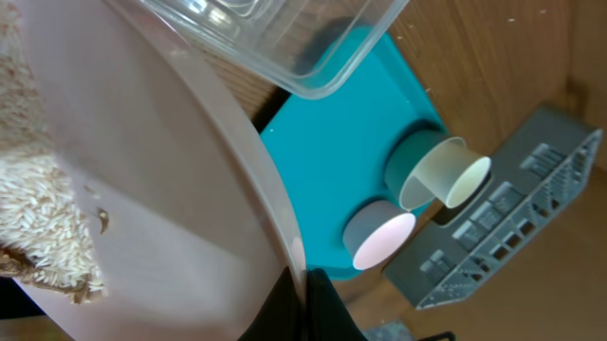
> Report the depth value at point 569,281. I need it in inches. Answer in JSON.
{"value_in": 33.8}
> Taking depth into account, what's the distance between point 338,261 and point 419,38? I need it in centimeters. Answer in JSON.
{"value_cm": 37.7}
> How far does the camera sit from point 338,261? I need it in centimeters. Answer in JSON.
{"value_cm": 54.1}
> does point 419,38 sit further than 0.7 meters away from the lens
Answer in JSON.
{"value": false}
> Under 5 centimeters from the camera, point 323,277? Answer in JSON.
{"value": false}
